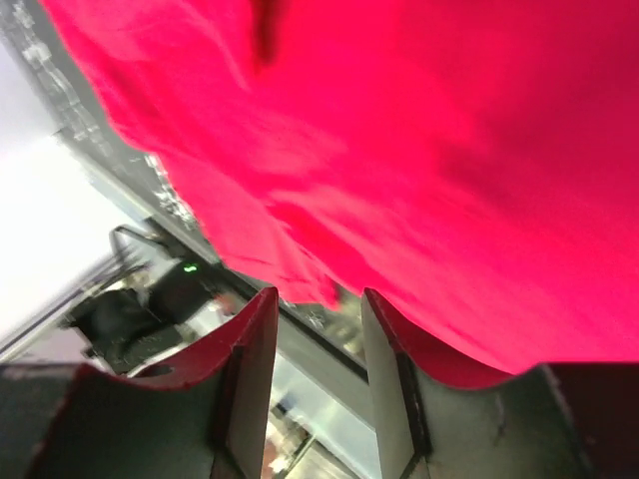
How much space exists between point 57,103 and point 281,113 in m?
0.394

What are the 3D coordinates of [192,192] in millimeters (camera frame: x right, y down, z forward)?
(-109, -43, 324)

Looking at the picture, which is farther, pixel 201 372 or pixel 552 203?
pixel 552 203

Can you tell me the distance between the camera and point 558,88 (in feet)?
0.322

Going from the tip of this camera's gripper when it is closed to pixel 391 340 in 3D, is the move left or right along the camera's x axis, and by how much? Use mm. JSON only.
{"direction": "right", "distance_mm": 18}

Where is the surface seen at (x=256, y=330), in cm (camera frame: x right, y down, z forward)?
(-1.7, 2.2, 9.9)

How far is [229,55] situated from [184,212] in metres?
0.244

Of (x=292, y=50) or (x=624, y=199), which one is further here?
(x=292, y=50)

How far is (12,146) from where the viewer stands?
0.517m

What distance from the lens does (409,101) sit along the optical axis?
0.129 metres

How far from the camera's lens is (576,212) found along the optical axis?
4.56 inches

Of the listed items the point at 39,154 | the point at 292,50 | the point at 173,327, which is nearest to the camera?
the point at 292,50

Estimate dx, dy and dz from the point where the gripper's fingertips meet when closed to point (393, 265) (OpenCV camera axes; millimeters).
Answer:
(38, -8, 53)

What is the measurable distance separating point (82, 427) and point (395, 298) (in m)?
0.202

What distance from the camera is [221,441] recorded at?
2.59 inches

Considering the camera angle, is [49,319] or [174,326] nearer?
[174,326]

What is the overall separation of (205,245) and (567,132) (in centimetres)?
37.4

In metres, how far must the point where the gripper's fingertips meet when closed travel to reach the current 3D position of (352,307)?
0.129

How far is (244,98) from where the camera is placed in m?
0.189

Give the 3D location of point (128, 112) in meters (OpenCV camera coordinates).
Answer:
(-0.139, -0.094, 0.276)

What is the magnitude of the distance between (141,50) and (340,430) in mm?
565

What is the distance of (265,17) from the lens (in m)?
0.146

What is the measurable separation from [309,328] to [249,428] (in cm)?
28.9

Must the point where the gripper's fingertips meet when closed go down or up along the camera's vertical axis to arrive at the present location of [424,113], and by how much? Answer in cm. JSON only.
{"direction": "up", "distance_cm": 6.2}

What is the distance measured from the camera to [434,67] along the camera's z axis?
0.116m

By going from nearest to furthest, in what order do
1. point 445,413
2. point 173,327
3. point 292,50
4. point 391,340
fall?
point 445,413
point 391,340
point 292,50
point 173,327

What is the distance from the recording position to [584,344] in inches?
5.92
